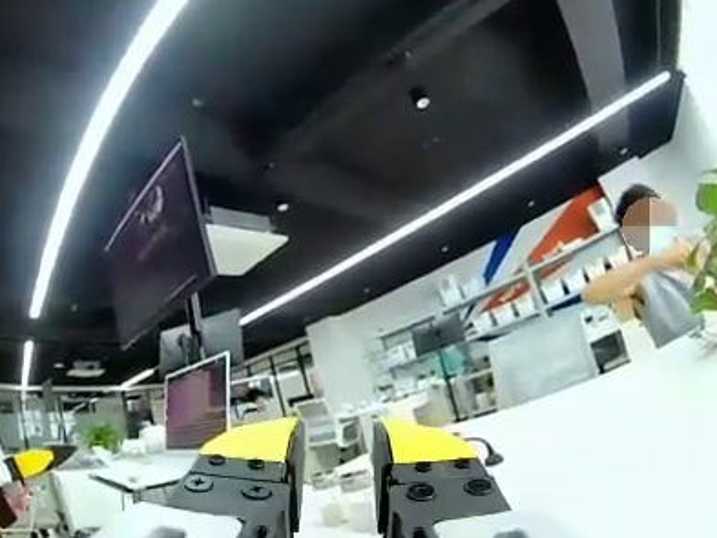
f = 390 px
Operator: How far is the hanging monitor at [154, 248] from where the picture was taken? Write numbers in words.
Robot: Eighty-eight centimetres.
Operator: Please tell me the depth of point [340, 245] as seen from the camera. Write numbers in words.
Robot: Four hundred ninety-one centimetres.
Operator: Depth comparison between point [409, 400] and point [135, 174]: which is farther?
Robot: Point [409, 400].
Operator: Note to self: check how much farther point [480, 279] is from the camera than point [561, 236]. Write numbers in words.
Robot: Seventy-nine centimetres.
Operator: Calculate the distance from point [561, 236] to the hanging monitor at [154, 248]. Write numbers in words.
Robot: Five hundred twenty-six centimetres.
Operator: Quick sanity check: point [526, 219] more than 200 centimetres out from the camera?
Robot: Yes.
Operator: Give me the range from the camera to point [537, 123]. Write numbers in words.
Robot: Three hundred fifty-nine centimetres.
